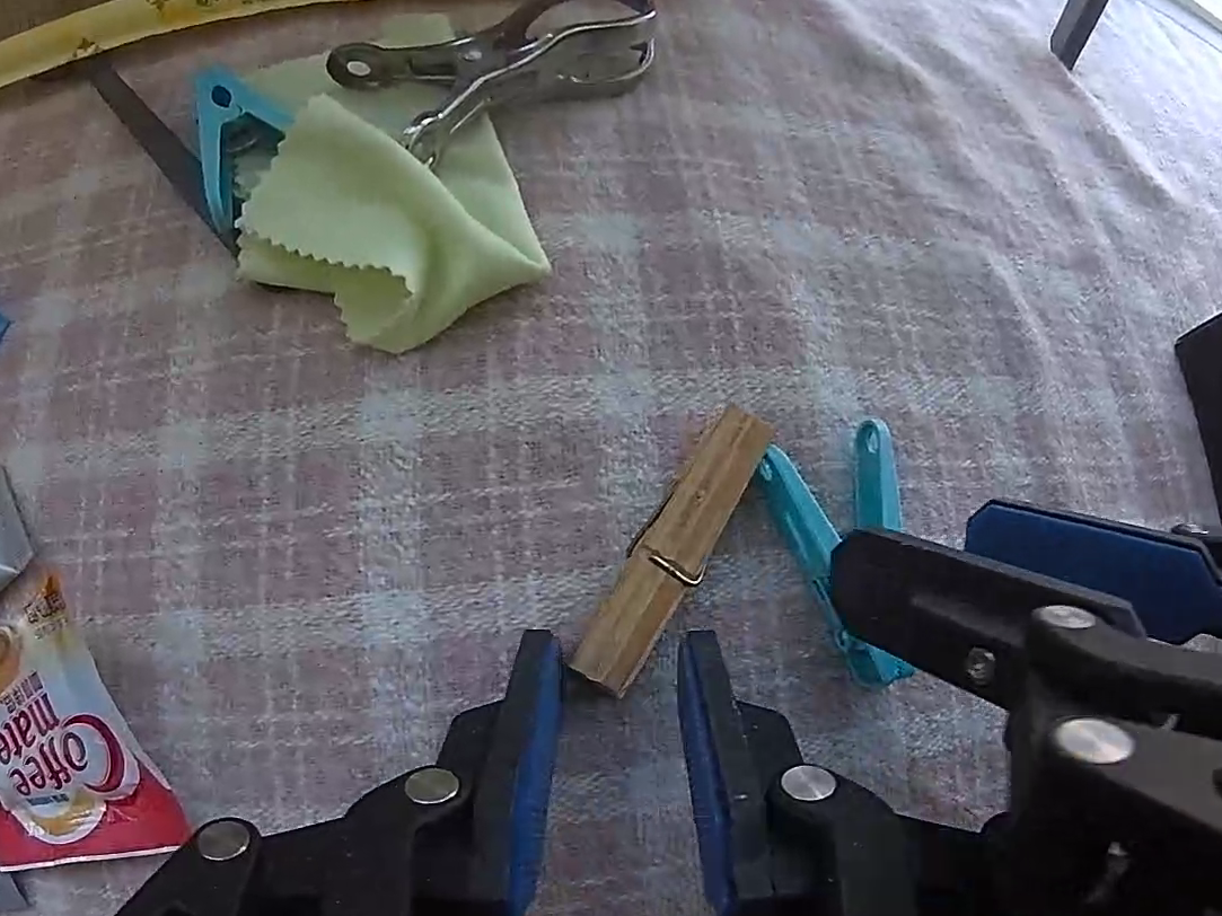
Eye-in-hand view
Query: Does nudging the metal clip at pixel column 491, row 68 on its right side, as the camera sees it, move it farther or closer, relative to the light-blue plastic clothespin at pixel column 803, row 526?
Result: Farther.
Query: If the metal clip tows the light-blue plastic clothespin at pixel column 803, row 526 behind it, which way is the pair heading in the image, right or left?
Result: Left.
